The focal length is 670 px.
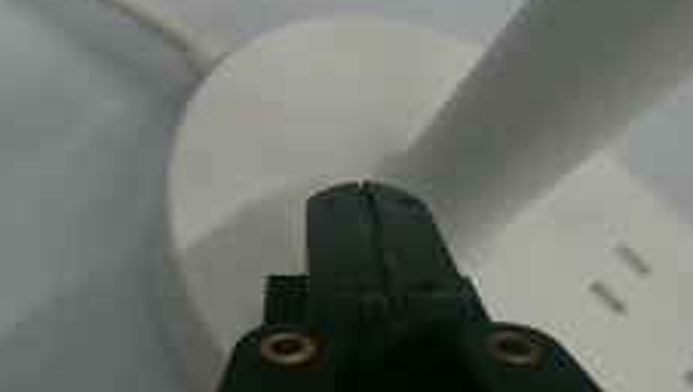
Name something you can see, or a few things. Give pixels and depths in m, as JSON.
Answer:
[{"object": "stem", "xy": [642, 16], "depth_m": 0.079}]

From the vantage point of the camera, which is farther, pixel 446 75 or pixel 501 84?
pixel 446 75

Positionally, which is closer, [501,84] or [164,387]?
[501,84]

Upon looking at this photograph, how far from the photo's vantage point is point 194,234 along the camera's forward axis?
0.11m

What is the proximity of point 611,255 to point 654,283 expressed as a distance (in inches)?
0.42

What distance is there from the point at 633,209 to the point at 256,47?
0.09m

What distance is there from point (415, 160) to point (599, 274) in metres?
0.06

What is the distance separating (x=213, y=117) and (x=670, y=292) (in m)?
0.10

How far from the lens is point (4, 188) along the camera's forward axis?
13.2cm

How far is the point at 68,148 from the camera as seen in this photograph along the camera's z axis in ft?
0.47

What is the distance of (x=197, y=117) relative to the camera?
0.12 m

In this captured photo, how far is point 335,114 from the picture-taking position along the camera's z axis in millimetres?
134

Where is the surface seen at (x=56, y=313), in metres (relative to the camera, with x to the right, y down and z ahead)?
(-0.056, 0.023, 0.124)

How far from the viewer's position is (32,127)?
0.14 m

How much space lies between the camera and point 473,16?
8.50 inches

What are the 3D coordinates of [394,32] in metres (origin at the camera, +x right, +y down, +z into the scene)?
(0.010, -0.037, 0.151)

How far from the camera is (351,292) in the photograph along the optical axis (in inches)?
3.05
